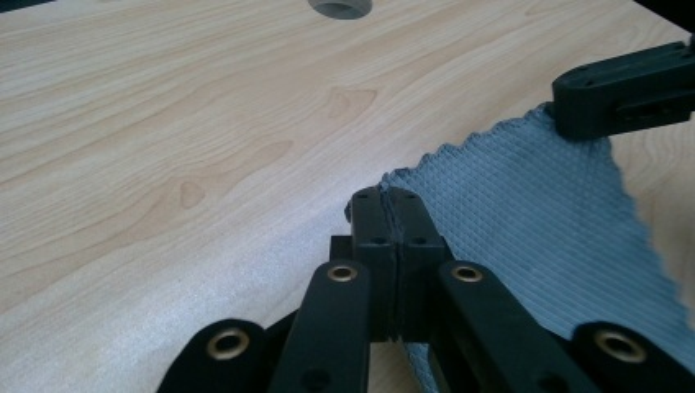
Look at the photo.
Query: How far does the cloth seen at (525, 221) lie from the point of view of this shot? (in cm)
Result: Approximately 12.9 cm
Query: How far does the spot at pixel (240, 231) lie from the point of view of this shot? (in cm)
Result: Approximately 16.5 cm
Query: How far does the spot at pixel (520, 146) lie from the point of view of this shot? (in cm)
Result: Approximately 13.5 cm
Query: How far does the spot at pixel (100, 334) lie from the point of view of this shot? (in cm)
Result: Approximately 13.6 cm
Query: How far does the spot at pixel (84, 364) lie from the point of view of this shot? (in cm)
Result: Approximately 13.0 cm
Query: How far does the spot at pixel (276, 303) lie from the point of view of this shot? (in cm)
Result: Approximately 15.0 cm
